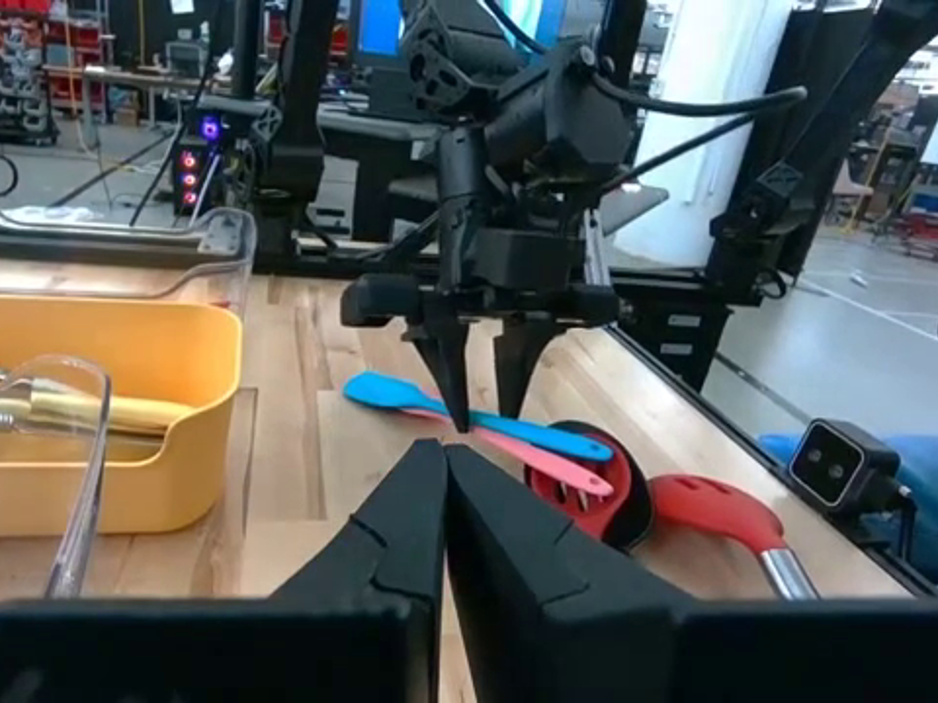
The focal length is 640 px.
If you read the photo like a line of Hebrew text, does the red spatula seen at 698,504 come after or before the middle?
=> before
Suppose the blue spoon seen at 372,389 is dragged straight away from the red spatula seen at 698,504. Which way does it move in the camera's view, left or right?
=> left
